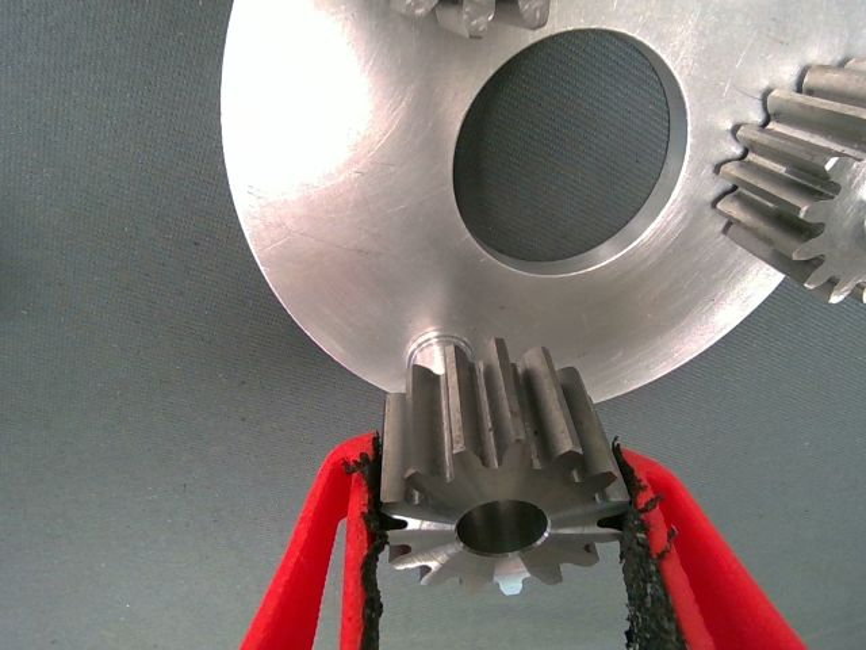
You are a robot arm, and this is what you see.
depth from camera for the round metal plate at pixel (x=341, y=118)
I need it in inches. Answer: approximately 4 inches
